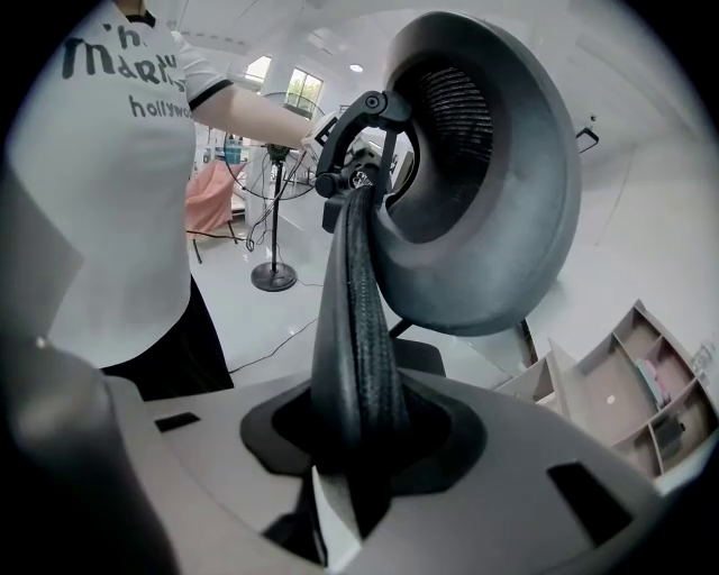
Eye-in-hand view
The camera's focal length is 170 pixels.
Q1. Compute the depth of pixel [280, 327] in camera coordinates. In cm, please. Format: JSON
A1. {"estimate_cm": 112.5}

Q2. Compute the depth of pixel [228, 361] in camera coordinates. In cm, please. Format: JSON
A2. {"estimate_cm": 83.2}

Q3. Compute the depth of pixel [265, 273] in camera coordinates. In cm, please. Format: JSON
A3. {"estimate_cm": 138.9}

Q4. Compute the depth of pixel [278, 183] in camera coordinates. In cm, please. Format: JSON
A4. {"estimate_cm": 99.4}

